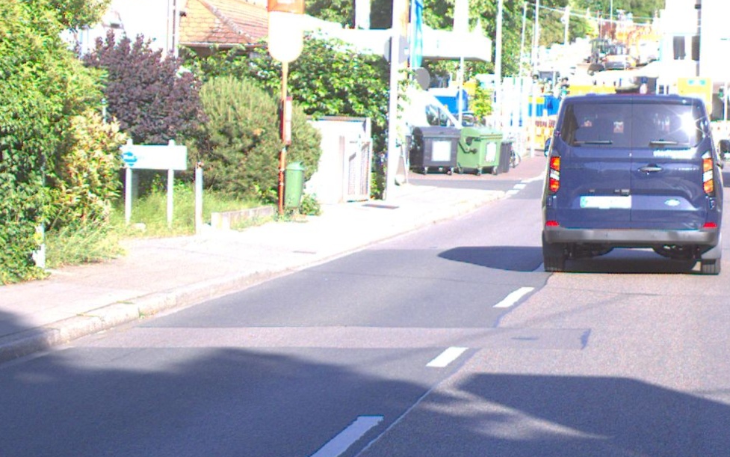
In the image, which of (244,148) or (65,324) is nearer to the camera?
(65,324)

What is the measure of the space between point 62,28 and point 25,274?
2264mm

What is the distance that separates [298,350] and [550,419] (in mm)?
4801

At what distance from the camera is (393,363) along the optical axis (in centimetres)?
1740

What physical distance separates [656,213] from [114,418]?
13.6 metres

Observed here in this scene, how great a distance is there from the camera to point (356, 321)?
21.3 meters

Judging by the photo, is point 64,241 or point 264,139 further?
point 264,139

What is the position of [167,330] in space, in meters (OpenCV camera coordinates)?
(-1.57, 0.80, 20.47)

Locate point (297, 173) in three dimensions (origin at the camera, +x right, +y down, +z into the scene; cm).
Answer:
(-104, -84, 3948)

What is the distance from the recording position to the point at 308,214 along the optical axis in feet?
131

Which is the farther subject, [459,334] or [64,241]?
[64,241]

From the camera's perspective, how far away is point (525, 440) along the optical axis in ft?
43.1

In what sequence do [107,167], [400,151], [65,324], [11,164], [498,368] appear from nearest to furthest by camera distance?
[498,368], [65,324], [11,164], [107,167], [400,151]

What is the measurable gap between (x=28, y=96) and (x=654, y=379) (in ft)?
26.5

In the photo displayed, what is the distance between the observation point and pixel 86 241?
26.0 m

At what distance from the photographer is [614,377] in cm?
1666

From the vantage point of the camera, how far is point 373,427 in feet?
44.6

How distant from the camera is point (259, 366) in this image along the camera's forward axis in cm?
1727

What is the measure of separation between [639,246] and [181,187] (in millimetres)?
13960

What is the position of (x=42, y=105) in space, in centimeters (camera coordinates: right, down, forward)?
(-283, -108, 2264)

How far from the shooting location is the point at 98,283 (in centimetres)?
2387

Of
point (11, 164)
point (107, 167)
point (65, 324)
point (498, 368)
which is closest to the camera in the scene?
point (498, 368)

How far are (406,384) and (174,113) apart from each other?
2032cm
